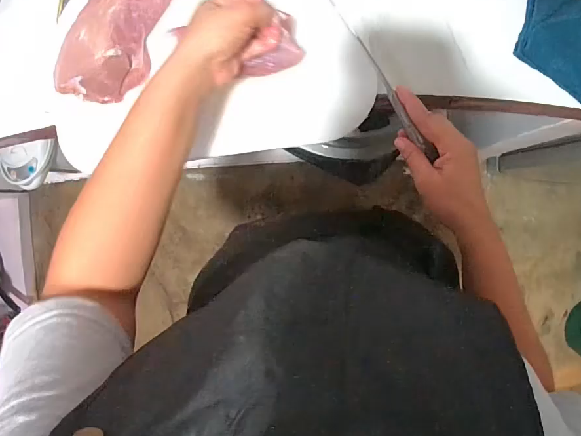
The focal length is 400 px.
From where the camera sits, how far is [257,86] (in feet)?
1.331

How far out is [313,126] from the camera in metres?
0.407

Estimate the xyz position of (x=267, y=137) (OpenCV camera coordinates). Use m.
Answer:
(-0.024, -0.083, 0.408)

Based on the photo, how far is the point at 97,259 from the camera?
27.5cm

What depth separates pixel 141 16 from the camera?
0.380 meters

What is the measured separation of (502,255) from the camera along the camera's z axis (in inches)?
12.35

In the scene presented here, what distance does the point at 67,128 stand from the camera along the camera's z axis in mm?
435

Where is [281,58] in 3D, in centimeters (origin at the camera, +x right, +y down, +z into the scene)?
(-0.8, -14.7, 35.1)

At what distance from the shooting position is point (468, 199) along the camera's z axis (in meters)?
0.325

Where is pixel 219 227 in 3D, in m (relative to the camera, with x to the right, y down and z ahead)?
(-0.235, 0.029, 1.315)

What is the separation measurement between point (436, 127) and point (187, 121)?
0.215m

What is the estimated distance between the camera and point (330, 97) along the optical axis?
1.323 feet

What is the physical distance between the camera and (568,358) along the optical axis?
126.1 centimetres
